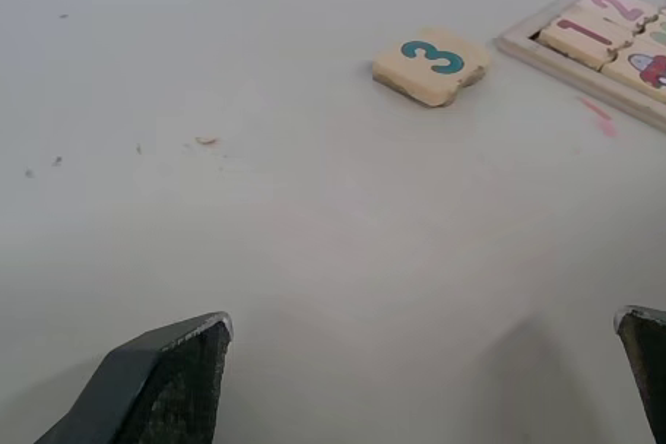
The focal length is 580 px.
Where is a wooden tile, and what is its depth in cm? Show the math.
Pixel: (435, 64)
Edges: (396, 47), (471, 84)
Size in the image = √((471 − 396)² + (84 − 47)²) = 84 px
Physical size ≈ 2.7 cm
Depth = focal length × physical size ÷ size in the image = 580 × 2.7 ÷ 84 = 18.6 cm
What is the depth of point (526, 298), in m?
0.125
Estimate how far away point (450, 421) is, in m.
0.103
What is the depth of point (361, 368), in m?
0.106
